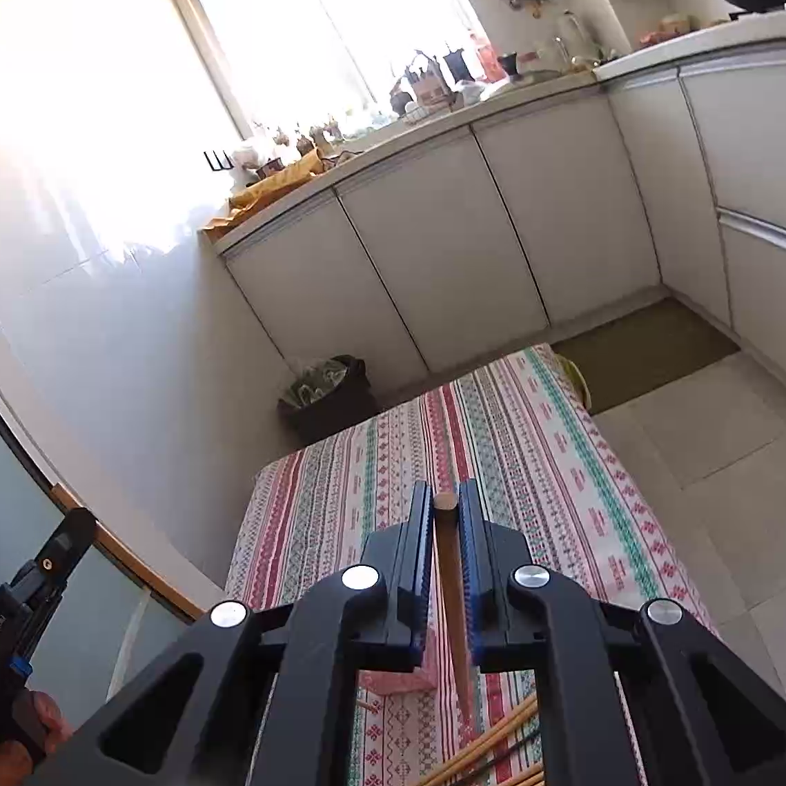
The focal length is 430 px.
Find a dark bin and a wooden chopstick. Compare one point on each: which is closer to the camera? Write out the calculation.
Dark bin: pixel (348, 404), depth ~ 109.9 cm
Wooden chopstick: pixel (482, 746), depth ~ 26.8 cm
Comparison: 26.8 < 109.9
Answer: wooden chopstick
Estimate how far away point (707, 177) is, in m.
0.691
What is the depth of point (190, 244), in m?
0.961
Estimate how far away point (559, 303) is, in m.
1.238
